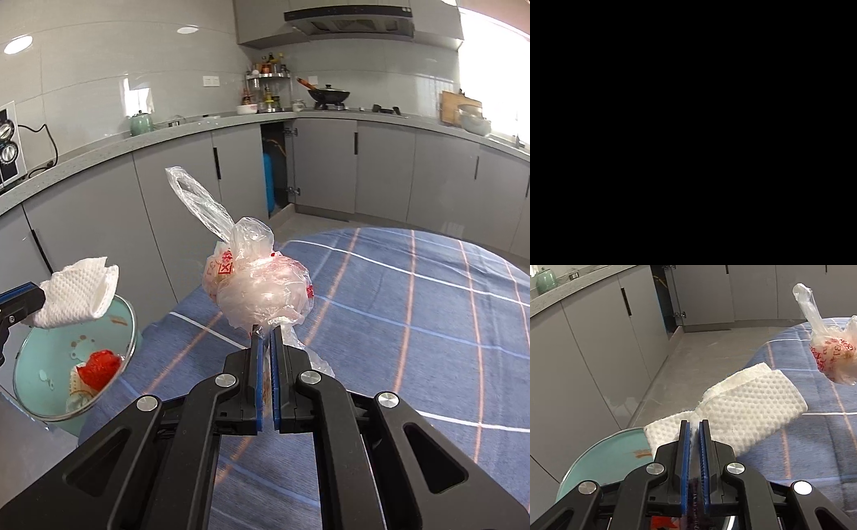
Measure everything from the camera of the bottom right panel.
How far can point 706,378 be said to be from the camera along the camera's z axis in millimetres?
1369

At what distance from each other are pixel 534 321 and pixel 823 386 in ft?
2.352

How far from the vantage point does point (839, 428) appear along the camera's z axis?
8.51 inches

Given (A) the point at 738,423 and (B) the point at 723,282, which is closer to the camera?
(A) the point at 738,423

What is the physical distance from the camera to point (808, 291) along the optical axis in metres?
0.149

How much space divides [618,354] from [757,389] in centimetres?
91.8

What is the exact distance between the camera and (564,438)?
0.640m

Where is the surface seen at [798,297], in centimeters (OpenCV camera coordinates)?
(9.2, -8.4, 15.8)

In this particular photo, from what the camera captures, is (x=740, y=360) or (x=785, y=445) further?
(x=740, y=360)

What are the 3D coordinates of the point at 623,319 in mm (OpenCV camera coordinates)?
(-339, -370, 960)

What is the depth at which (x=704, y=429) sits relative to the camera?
0.369ft

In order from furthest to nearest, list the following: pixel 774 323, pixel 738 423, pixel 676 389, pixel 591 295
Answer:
pixel 774 323
pixel 676 389
pixel 591 295
pixel 738 423

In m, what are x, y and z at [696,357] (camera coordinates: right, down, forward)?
(0.026, -0.285, 1.558)

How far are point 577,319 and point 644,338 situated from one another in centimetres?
53.1

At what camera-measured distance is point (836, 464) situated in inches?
7.12

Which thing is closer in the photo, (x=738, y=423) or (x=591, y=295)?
(x=738, y=423)

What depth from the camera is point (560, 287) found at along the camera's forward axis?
0.533m

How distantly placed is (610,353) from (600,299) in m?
0.236

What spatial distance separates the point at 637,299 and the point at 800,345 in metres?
0.967

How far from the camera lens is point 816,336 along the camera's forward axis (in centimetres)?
18.7

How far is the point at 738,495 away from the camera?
0.070m

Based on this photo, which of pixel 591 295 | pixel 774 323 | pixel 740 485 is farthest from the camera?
pixel 774 323

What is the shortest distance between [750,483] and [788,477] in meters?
0.142
